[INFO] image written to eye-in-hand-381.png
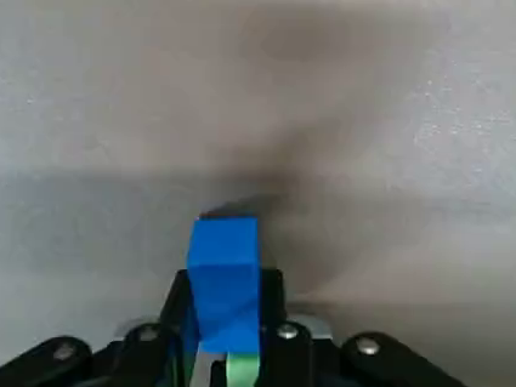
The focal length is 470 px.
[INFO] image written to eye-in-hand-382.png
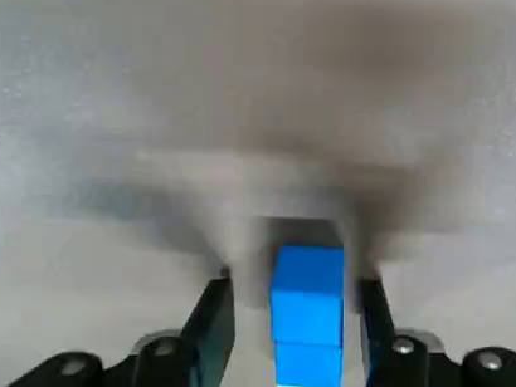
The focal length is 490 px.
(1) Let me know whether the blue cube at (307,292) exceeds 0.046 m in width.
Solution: no
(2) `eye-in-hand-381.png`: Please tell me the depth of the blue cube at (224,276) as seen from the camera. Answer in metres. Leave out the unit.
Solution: 0.123
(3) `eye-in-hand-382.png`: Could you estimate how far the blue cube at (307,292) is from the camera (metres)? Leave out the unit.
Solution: 0.128
